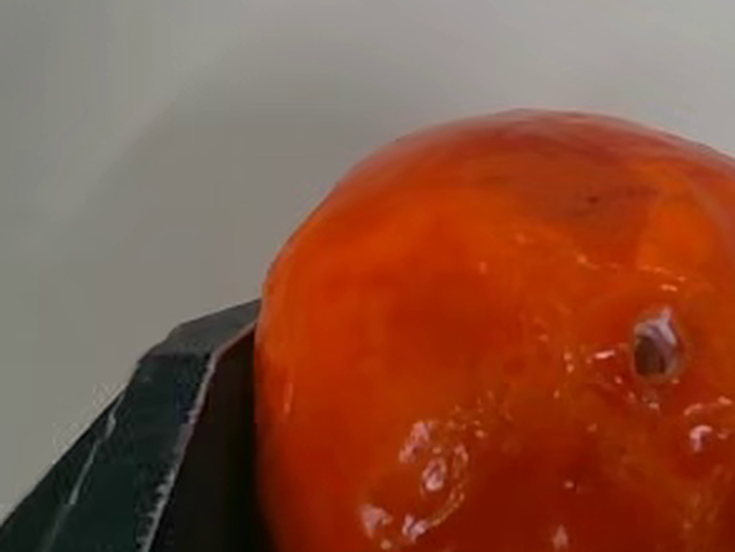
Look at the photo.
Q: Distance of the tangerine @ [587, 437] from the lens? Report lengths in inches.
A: 2.5 in, roughly.
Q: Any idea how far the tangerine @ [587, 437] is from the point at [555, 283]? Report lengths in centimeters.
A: roughly 1.0 cm
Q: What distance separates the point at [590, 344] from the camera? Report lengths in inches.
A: The point at [590, 344] sits about 2.6 in away.
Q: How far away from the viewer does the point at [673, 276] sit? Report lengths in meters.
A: Roughly 0.067 m.
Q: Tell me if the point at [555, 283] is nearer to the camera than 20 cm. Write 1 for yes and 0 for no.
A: 1
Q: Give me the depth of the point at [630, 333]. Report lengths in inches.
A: 2.6 in.
